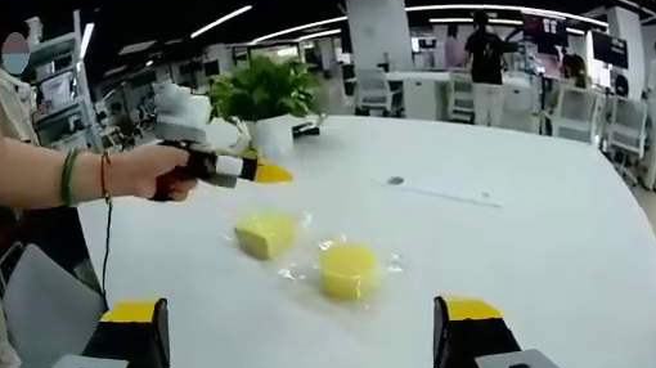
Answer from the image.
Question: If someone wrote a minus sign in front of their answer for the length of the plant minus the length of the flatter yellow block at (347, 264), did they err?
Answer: yes

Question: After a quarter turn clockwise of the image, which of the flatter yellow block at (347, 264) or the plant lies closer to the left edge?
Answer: the flatter yellow block

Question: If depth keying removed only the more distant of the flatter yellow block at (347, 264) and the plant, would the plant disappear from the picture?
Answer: yes

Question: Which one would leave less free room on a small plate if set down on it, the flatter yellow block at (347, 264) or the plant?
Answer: the plant

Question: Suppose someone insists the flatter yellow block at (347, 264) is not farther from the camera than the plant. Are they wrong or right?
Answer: right

